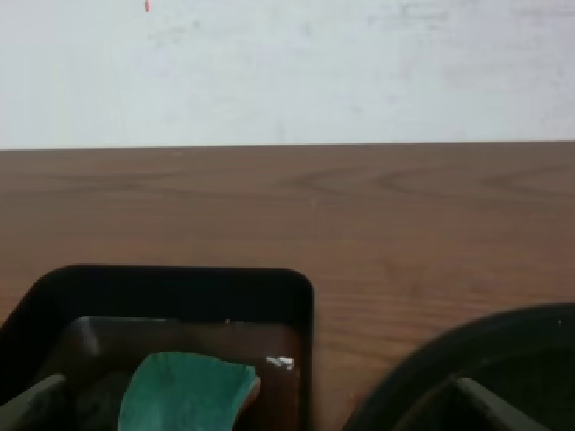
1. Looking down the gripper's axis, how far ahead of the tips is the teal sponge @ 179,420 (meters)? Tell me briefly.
The approach-axis offset between the TCP and the teal sponge @ 179,420 is 0.109 m.
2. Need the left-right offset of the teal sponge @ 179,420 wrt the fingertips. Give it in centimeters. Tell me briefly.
The lateral offset of the teal sponge @ 179,420 from the gripper fingertips is 3.9 cm left.
